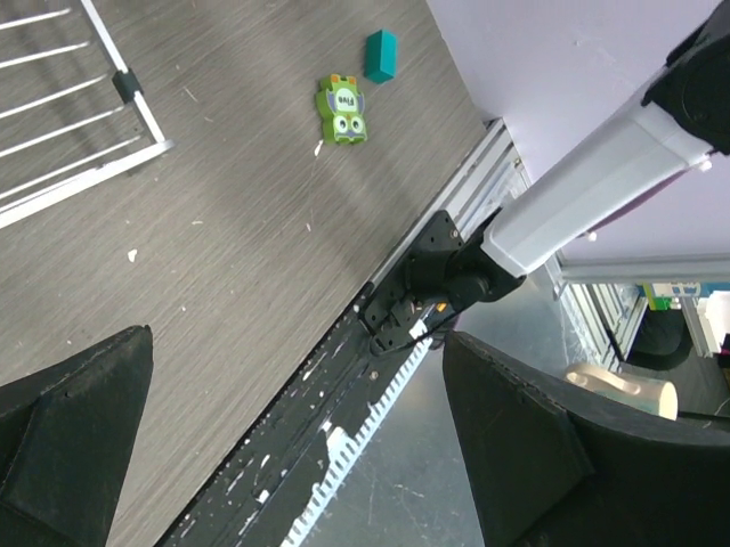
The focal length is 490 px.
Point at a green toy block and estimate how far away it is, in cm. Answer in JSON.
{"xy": [339, 99], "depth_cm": 52.1}
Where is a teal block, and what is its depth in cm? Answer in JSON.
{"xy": [383, 42], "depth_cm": 55.6}
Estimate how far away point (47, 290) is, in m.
0.365
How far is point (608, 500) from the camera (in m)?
0.068
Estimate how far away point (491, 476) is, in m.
0.110
